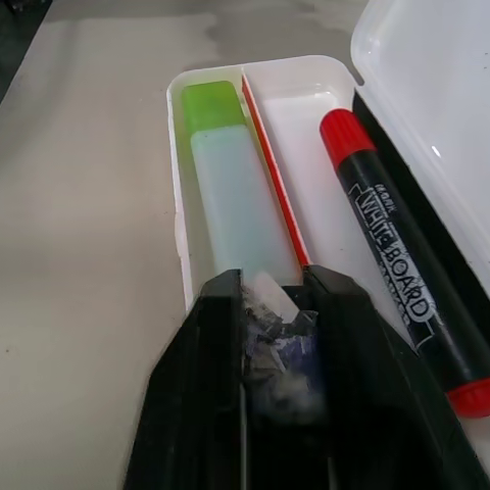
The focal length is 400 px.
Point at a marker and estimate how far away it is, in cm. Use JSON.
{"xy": [445, 336], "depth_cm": 10.8}
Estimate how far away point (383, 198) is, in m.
0.137
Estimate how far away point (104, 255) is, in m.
0.161
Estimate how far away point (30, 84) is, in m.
0.243
